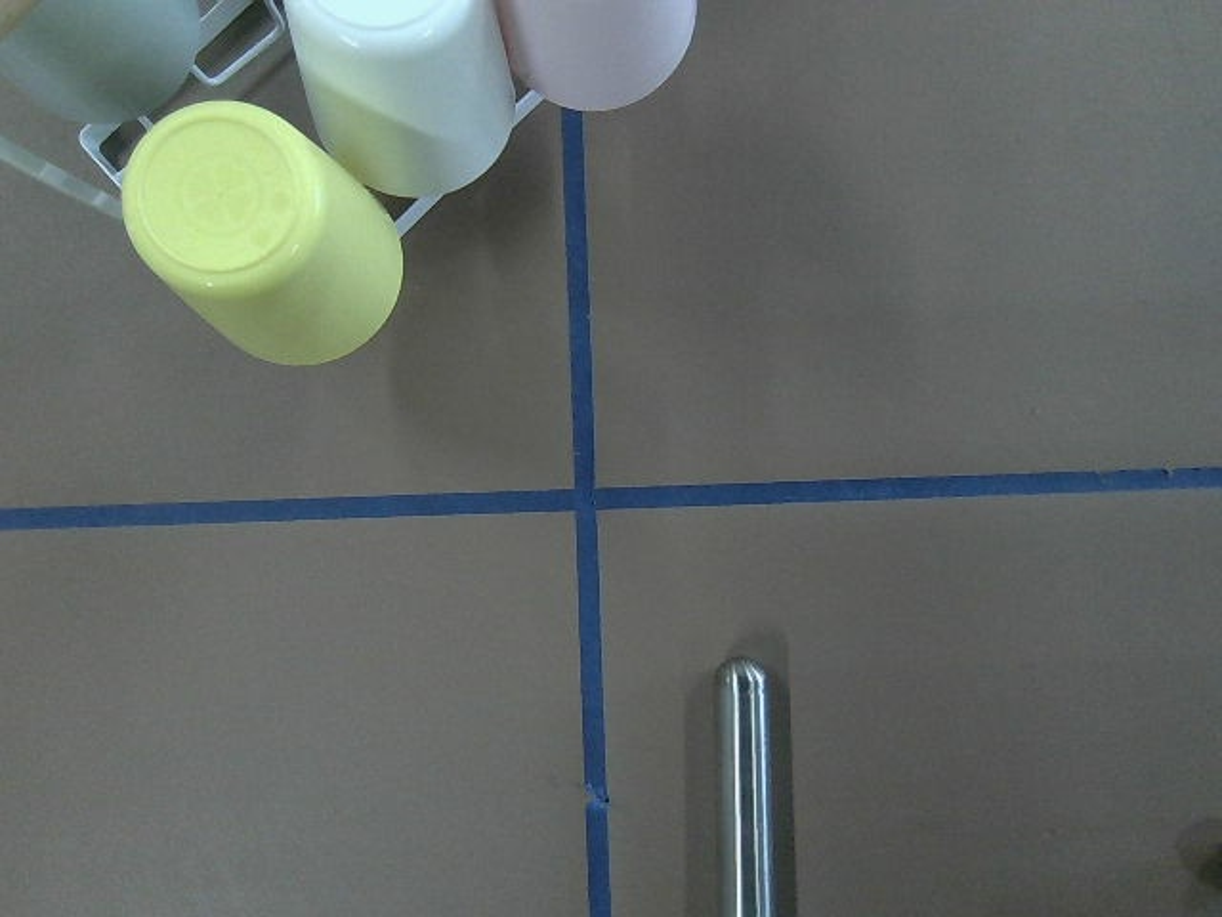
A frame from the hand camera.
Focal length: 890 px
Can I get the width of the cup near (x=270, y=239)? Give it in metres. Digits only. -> 0.059
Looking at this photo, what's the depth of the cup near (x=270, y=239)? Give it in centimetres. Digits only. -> 24.9
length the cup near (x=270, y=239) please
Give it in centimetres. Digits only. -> 9.4
